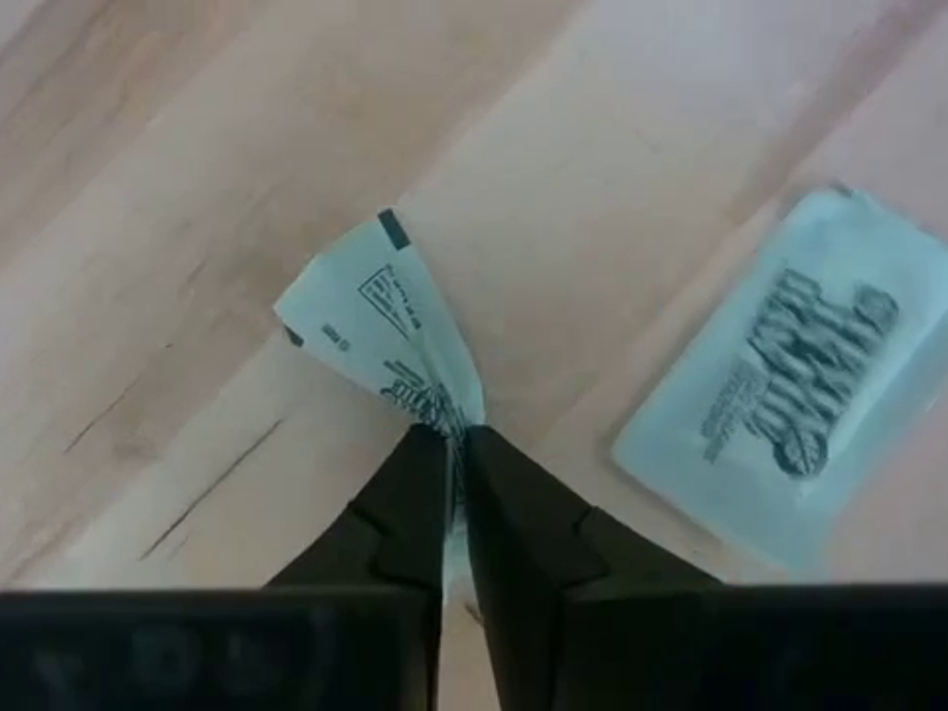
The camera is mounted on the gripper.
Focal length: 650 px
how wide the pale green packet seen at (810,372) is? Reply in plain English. To grasp the pale green packet seen at (810,372), the gripper must open about 1.3 inches.
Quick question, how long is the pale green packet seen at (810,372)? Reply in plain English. The object referred to as the pale green packet seen at (810,372) is roughly 2.2 inches long.
